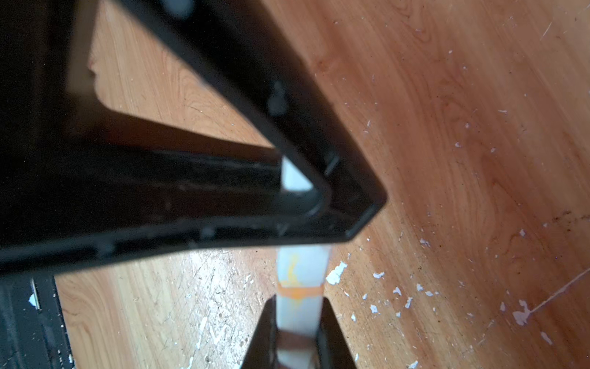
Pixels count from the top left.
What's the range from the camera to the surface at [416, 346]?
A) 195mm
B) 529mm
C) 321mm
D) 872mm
A)
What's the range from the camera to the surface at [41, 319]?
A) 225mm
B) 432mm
A)
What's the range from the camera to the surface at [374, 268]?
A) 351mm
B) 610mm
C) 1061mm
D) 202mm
D)
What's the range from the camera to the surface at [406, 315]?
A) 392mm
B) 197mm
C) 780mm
B)
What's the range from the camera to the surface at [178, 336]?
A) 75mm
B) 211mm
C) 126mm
B)
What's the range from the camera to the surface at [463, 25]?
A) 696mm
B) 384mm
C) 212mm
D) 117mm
C)
